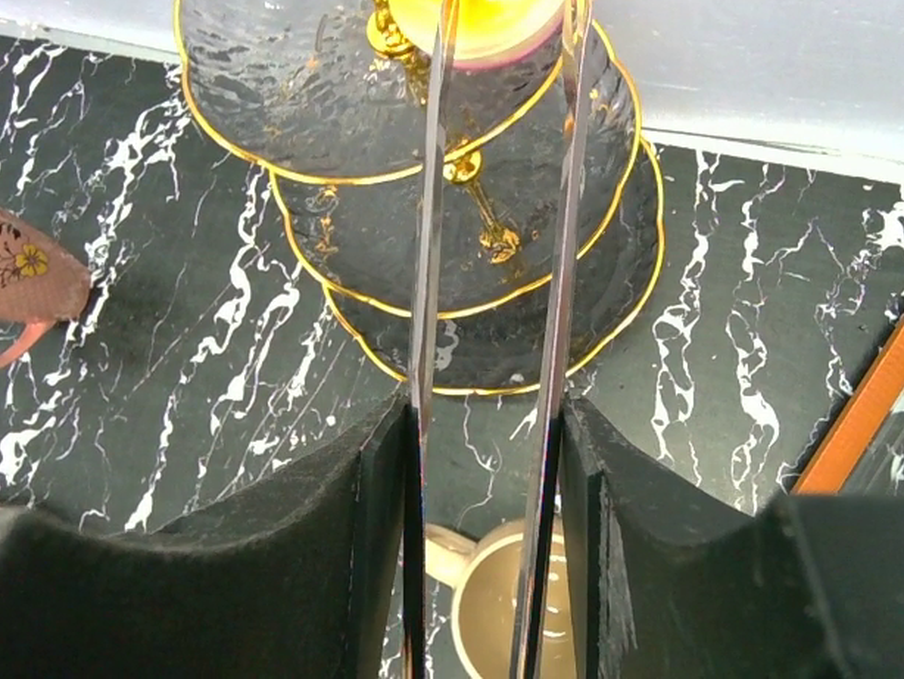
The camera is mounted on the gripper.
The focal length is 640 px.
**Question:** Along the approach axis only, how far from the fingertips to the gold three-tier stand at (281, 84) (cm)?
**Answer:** 14.2 cm

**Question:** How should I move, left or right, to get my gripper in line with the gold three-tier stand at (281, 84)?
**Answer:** left

